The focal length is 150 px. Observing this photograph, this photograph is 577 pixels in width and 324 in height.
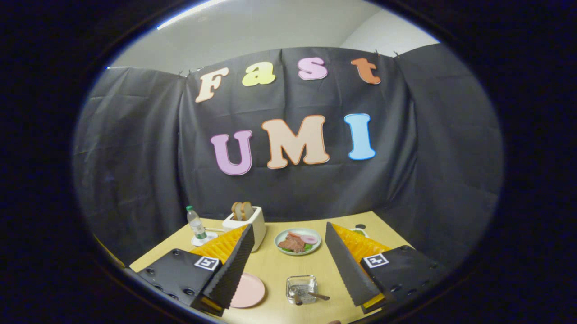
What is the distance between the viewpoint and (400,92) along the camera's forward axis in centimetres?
66.8

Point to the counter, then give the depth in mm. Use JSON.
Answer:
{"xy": [270, 269], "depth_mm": 418}

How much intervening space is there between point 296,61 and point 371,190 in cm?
107.6

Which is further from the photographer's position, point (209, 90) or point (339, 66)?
point (209, 90)

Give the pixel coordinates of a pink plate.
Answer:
(249, 290)

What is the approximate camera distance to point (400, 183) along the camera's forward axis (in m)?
0.760

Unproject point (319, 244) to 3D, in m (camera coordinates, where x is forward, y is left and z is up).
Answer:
(0.538, -0.118, -0.369)

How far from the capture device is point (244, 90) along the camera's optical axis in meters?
0.794

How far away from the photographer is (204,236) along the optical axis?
0.545m

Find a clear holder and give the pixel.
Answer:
(301, 288)

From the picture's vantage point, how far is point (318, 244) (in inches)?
21.42

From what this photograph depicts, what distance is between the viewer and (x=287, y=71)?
0.758 metres

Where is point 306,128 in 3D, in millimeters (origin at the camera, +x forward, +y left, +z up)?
(803, -82, 259)

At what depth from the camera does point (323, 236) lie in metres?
0.622

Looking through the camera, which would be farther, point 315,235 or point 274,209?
point 274,209

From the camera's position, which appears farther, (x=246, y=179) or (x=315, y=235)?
(x=246, y=179)

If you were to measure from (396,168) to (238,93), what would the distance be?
1.153 meters

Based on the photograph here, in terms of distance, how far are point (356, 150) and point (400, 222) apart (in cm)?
66.1

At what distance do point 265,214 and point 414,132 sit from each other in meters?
1.169

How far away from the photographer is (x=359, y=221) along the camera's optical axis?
705 mm
